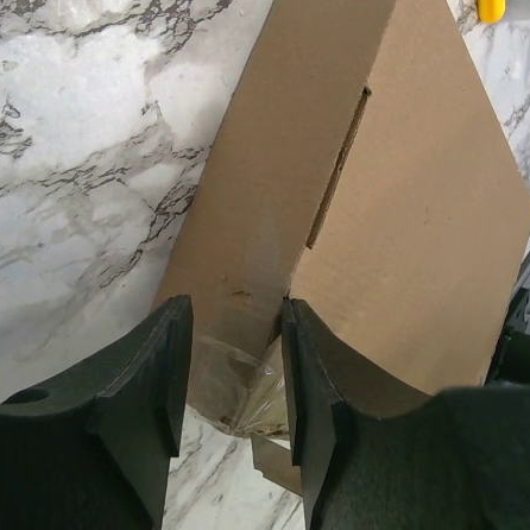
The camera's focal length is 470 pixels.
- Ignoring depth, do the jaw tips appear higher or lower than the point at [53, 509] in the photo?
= higher
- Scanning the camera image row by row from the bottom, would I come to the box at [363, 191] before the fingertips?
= no
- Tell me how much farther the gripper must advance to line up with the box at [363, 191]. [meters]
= 0.040
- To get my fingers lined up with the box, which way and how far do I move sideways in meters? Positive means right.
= +0.044
